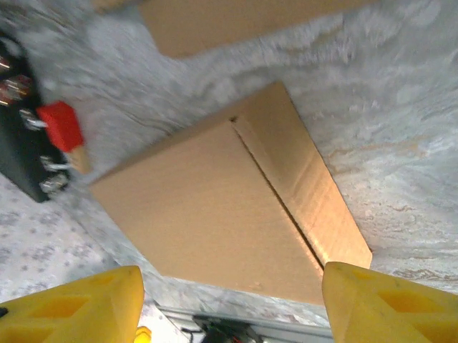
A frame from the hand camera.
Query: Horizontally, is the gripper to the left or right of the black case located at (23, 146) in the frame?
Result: right
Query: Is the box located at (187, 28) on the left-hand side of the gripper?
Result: yep
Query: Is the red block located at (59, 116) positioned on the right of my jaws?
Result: nope
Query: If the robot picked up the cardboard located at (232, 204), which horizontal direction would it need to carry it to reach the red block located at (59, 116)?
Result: left
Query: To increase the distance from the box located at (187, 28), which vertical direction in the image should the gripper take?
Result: down
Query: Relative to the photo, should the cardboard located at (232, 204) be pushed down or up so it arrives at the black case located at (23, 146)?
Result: up
